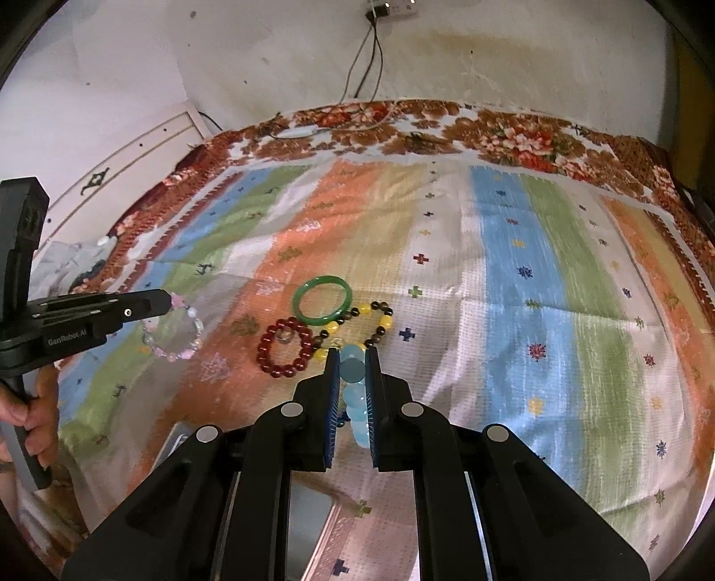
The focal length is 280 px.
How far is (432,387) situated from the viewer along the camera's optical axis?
0.24 metres

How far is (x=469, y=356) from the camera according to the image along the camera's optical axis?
0.817 feet

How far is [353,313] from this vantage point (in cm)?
30.5

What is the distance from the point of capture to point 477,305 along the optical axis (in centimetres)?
28.6

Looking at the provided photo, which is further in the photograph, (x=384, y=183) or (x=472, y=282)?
(x=384, y=183)

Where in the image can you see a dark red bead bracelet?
(286, 347)

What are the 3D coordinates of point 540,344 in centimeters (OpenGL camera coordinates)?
(19.5, -5.5, -24.1)

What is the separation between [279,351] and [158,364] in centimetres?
17.6

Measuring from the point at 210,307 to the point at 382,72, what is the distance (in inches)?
36.35

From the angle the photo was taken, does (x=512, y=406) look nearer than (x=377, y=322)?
Yes

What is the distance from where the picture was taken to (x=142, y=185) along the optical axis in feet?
2.51

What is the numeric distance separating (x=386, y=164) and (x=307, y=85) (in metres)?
0.61

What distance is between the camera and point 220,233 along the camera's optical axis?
0.48 m

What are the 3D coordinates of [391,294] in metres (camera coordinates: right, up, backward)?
(0.041, -0.002, -0.317)

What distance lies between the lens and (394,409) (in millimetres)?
79

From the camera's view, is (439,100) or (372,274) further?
(439,100)

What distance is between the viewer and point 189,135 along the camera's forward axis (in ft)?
3.07

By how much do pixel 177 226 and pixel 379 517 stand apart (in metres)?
0.69
